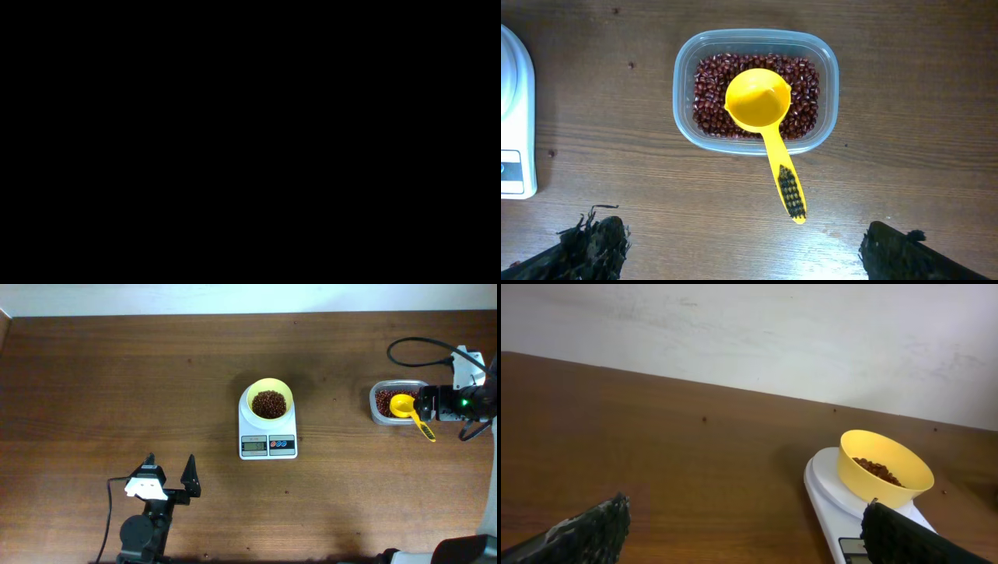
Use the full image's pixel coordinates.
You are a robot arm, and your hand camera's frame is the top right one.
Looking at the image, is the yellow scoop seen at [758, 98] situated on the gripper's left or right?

right

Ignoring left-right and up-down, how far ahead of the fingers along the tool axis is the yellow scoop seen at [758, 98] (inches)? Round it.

7 inches

